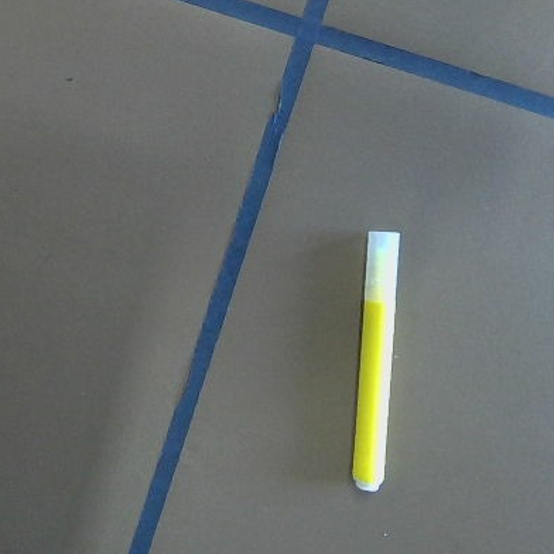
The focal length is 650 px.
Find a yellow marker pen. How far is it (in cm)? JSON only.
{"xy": [380, 274], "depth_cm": 33.1}
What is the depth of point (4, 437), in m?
0.348
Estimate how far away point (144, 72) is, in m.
0.337
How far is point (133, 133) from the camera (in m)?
0.339
